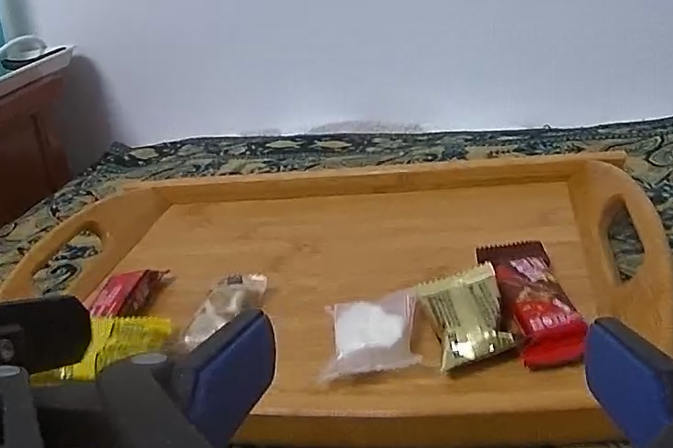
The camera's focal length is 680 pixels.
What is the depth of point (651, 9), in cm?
66.3
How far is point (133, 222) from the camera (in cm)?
46.1
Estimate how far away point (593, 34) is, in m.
0.680
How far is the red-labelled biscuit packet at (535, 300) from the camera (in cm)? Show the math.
Real span ≈ 3.0 cm
Endpoints: (505, 314), (562, 288)
Span in pixels = √((562 - 505)² + (314 - 288)²) = 63 px
Depth = focal length × real span / span in pixels = 680 × 3.0 / 63 = 32.4 cm
